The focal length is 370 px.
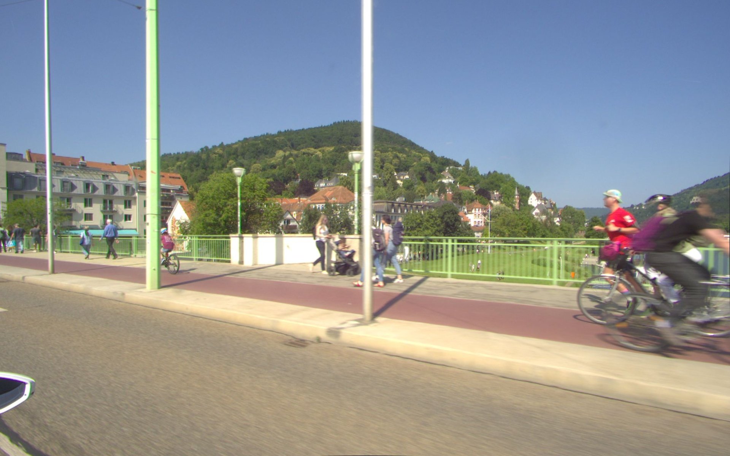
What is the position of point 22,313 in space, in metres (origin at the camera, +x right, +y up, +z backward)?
(-6.44, -1.42, -7.01)

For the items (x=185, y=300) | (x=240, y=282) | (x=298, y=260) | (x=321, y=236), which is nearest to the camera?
(x=185, y=300)

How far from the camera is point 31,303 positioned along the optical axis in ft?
26.5

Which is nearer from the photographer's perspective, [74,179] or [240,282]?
[240,282]

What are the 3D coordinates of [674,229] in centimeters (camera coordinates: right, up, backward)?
(320, 6, -386)

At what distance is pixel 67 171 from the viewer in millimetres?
79163

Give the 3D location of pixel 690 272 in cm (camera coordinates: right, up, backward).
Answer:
(342, -38, -392)

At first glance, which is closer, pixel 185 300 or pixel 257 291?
pixel 185 300

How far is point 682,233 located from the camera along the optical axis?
3779mm

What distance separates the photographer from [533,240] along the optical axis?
8.52 metres

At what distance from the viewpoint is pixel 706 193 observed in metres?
3.79

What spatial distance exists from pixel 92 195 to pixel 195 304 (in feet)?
254

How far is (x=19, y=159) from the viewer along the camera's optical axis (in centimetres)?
6975

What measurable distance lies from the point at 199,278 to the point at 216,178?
138ft

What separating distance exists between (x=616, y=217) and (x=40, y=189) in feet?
269

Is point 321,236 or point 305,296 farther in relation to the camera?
point 321,236

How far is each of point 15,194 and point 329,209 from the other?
50.8m

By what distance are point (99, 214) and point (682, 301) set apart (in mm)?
83950

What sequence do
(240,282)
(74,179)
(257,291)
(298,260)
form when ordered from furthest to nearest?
(74,179), (298,260), (240,282), (257,291)

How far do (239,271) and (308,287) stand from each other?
13.7ft

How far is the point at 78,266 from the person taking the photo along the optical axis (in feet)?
45.0

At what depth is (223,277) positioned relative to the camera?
34.7ft

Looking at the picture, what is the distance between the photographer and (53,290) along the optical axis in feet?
32.1
